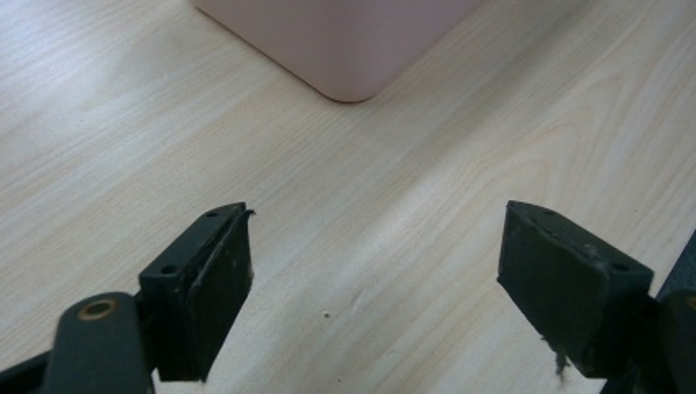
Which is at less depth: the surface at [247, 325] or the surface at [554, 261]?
surface at [554, 261]
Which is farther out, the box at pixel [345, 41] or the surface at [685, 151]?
surface at [685, 151]
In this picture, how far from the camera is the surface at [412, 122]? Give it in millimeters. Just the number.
171
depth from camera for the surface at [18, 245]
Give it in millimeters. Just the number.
140
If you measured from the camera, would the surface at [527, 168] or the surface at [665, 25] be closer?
surface at [527, 168]
